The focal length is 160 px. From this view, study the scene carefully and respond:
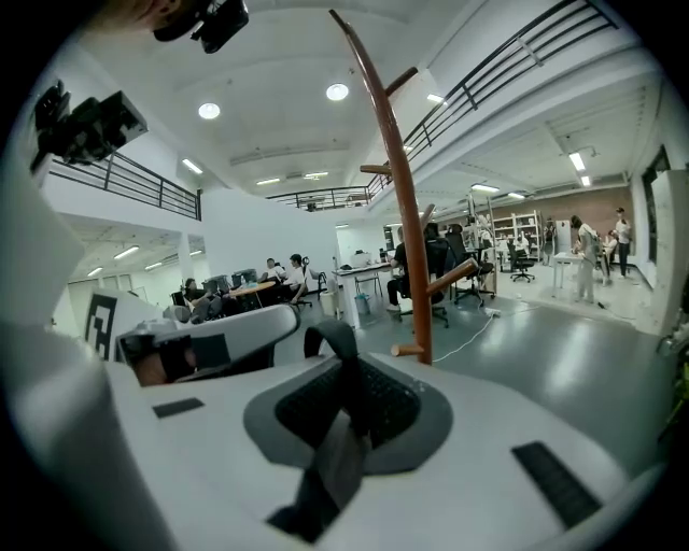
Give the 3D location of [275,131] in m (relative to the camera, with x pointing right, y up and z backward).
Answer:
(-2.490, 4.809, -4.203)

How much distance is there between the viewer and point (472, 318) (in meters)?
1.760

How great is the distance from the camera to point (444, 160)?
2503 mm

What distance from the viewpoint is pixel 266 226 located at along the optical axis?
412.8cm

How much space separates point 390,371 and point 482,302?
278.5 cm

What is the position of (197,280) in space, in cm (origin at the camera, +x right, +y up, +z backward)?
(-445.1, -22.1, -377.3)

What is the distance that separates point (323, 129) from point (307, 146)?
1.118 m

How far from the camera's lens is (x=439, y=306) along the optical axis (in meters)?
2.310

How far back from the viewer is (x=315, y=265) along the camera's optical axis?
13.946 feet

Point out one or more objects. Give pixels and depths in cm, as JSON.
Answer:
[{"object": "coat rack", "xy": [402, 205], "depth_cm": 25.6}]

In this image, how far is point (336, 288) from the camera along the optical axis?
2861mm

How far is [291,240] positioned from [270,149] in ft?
13.856

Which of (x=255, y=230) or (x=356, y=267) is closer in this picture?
(x=356, y=267)

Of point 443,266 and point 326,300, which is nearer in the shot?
point 443,266

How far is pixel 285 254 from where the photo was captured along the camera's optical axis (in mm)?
4157

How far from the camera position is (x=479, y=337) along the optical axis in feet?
4.474

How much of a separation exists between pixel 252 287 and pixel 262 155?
602.3 centimetres

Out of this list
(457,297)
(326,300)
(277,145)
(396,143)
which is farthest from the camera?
(277,145)
